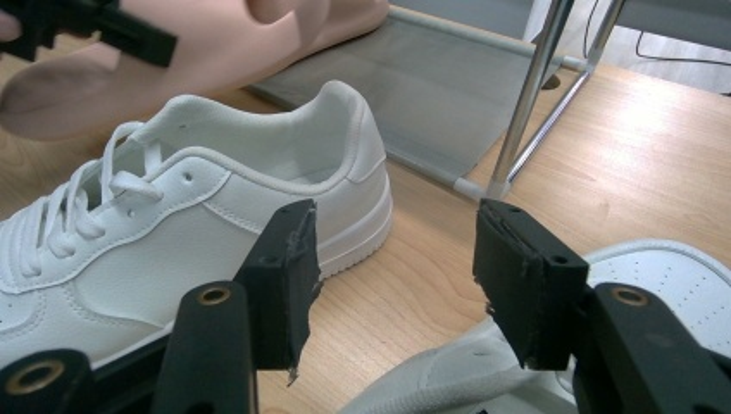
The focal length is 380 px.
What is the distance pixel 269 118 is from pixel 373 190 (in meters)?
0.08

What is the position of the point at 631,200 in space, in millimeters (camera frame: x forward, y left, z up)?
(287, -206, 4)

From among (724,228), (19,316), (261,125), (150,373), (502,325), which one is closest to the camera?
(150,373)

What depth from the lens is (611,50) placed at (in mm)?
1743

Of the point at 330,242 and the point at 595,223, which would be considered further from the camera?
the point at 595,223

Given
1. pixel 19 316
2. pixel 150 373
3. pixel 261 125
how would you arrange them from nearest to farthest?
pixel 150 373
pixel 19 316
pixel 261 125

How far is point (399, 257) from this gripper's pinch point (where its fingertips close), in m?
0.14

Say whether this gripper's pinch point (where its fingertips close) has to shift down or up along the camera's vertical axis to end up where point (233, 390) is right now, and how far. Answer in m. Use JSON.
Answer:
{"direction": "down", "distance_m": 0.017}

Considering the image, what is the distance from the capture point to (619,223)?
0.27 m

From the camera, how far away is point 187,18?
25.1cm

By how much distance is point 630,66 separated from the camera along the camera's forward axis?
1.65 metres

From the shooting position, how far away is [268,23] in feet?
0.93

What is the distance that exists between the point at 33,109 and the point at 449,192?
12.04 inches

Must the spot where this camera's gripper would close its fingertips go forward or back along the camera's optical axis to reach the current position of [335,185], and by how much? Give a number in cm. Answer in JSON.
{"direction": "forward", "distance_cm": 8.4}

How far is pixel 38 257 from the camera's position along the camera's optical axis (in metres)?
0.17

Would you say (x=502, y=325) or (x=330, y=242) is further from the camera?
(x=330, y=242)

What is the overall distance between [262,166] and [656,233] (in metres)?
0.28

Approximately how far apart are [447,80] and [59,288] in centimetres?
36.9

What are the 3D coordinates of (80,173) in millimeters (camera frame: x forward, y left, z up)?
(185, 141, 16)

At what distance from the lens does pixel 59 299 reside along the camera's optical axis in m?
0.17

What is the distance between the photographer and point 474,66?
422mm

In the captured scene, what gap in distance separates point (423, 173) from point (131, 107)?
22.4 centimetres

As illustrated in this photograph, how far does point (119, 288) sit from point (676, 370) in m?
0.20

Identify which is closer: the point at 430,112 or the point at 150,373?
the point at 150,373

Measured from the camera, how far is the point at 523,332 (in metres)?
0.08

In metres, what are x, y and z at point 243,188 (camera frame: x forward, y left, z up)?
(0.174, 0.056, 0.008)

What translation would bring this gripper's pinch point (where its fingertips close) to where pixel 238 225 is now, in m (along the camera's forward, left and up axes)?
(0.065, 0.069, -0.002)
